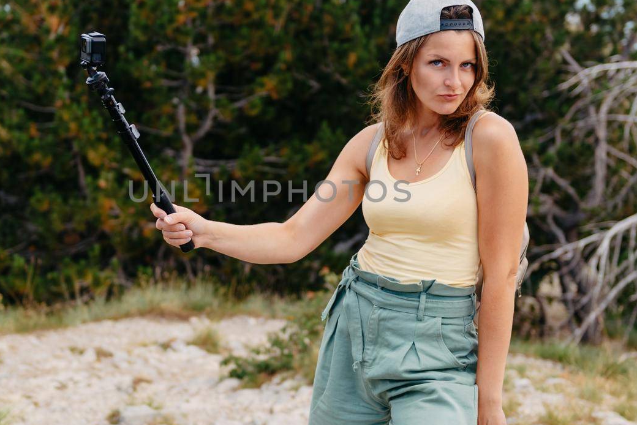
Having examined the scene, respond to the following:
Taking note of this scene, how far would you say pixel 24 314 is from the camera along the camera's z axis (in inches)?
304

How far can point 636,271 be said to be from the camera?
282 inches

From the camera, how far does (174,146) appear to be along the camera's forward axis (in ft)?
30.8

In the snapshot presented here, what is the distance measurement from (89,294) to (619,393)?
5858 mm

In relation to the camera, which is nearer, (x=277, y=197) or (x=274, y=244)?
(x=274, y=244)

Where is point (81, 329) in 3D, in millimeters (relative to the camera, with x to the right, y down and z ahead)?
(-2237, 1106, 7429)

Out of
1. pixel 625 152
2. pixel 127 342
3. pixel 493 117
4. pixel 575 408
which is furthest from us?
pixel 625 152

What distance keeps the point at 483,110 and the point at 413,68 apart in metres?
0.23

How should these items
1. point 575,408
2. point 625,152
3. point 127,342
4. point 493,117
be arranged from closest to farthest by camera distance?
point 493,117 → point 575,408 → point 127,342 → point 625,152

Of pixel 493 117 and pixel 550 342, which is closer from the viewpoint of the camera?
pixel 493 117

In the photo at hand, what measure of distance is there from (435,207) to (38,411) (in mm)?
4033

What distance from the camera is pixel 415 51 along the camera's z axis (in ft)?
7.24

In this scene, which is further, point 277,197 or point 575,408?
point 277,197

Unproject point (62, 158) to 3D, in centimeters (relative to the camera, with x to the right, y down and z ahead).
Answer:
(-295, -62, 902)

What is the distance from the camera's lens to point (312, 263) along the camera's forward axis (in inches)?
376

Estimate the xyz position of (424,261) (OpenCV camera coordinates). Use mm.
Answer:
(283, 132, 2166)

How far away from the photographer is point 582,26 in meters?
9.41

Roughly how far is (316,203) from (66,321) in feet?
19.0

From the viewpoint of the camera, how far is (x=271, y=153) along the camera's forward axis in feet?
30.8

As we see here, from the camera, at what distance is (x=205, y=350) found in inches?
276

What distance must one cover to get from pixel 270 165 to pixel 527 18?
334 centimetres

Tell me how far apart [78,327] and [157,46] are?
343 centimetres

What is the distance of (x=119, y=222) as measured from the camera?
8743 mm
